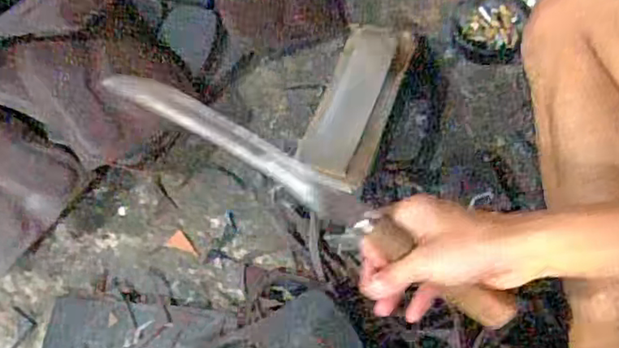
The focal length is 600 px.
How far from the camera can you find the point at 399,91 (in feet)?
2.42

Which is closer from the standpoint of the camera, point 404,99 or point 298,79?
point 404,99

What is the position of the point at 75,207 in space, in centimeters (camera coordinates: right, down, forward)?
(-29.6, 4.3, 76.2)

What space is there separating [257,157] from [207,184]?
31.6cm

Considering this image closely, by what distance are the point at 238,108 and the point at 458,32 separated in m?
0.30

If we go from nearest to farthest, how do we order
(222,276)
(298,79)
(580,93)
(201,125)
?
(201,125), (580,93), (222,276), (298,79)

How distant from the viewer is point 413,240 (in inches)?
17.42

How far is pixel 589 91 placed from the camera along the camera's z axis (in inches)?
19.21

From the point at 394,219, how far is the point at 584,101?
7.33 inches

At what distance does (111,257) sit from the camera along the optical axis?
0.74m

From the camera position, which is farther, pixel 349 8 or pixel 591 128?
pixel 349 8

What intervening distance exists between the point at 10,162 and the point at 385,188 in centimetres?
47.1

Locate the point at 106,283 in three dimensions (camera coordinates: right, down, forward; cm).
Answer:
(-24.4, 13.1, 72.5)

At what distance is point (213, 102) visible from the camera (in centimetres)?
80.1

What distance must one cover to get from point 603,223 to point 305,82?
48.7 centimetres

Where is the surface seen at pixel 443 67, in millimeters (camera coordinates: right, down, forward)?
(166, -132, 749)

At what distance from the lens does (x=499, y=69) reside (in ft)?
2.44

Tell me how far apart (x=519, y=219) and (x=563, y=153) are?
0.12 m

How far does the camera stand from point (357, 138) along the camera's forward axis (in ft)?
2.36

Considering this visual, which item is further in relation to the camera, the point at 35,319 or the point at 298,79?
the point at 298,79

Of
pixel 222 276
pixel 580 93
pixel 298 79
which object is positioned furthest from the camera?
pixel 298 79

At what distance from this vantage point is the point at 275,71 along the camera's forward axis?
2.685 feet

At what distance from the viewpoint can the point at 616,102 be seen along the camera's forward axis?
475mm
